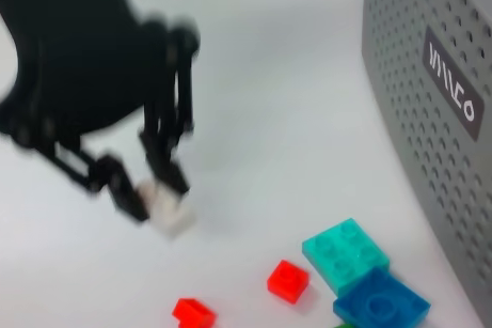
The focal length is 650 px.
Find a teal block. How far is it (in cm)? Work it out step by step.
Position in the image: (344, 254)
Edge pixels: (318, 271), (372, 240)
Size in the image = sqrt((372 - 318)^2 + (271 - 240)^2) = 62 px
True size: about 3.2 cm
Distance from the camera = focal length * true size / size in the image = 650 * 3.2 / 62 = 33.5 cm
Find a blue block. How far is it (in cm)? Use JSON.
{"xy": [383, 310], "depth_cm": 30.4}
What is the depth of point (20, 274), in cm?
36.8
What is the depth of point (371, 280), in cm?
31.5
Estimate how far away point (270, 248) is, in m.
0.350
